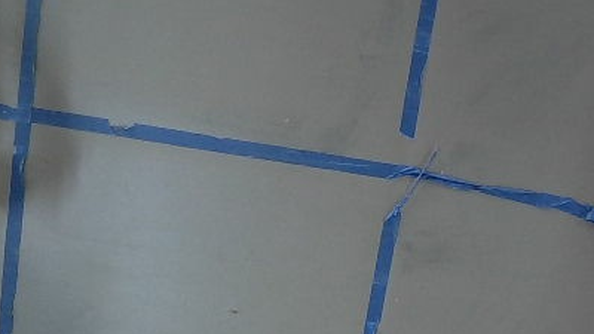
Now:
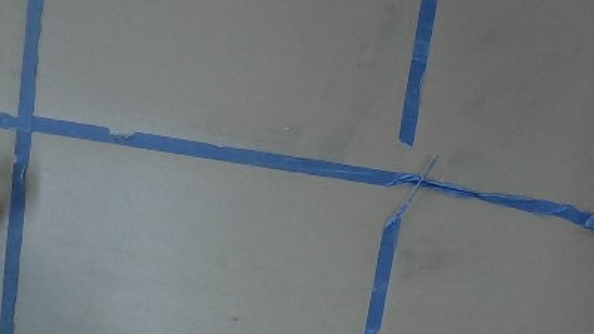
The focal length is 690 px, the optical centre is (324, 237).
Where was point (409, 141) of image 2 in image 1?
[410, 133]
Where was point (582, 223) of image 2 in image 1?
[584, 216]
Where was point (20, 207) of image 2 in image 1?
[19, 198]
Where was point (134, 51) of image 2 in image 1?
[134, 42]
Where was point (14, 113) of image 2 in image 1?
[12, 104]
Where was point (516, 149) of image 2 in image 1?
[517, 141]
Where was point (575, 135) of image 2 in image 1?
[577, 128]
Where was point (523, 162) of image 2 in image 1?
[524, 155]
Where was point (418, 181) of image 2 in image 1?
[418, 174]
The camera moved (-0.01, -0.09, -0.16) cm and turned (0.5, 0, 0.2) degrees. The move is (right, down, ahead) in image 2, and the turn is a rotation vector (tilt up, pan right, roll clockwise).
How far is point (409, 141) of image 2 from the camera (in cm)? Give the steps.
In image 1: (410, 133)
Lens distortion: small
Without the rotation = (410, 133) rotated by (-0.5, 0, -0.2) degrees = (410, 139)
Disparity in y = 139 − 141 = -2 px, too small to triangulate
Depth ≈ 44.0 cm
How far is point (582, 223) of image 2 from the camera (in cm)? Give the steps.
In image 1: (584, 216)
Lens distortion: small
Without the rotation = (584, 216) rotated by (-0.5, 0, -0.2) degrees = (584, 221)
Disparity in x = 584 − 582 = 2 px, too small to triangulate
Depth ≈ 44.6 cm
